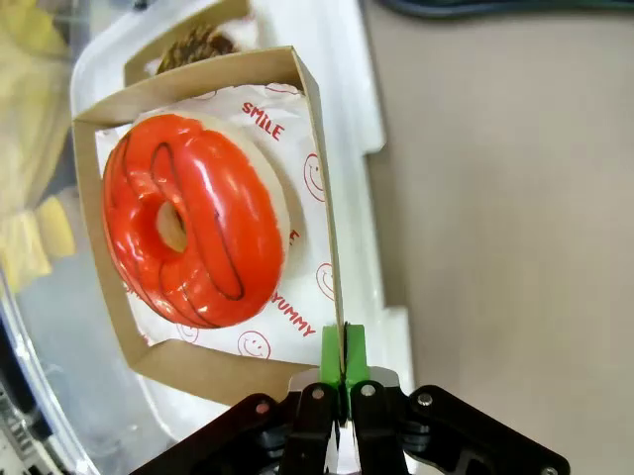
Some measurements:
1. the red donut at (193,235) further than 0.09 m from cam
yes
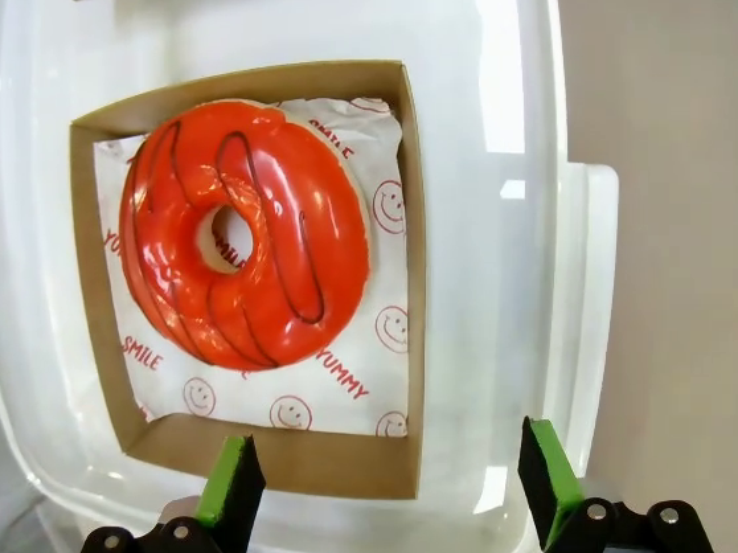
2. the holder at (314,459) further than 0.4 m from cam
no
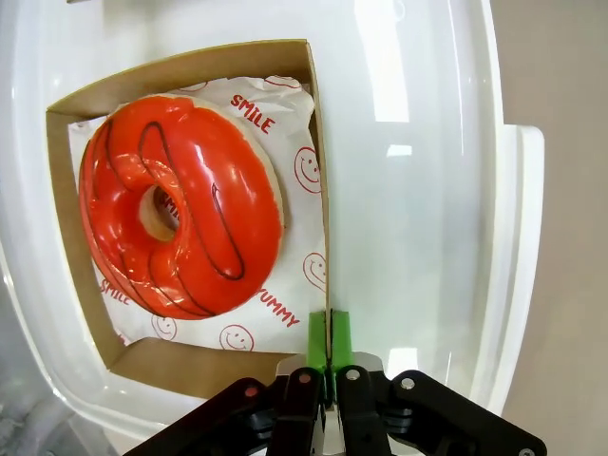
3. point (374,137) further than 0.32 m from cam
no
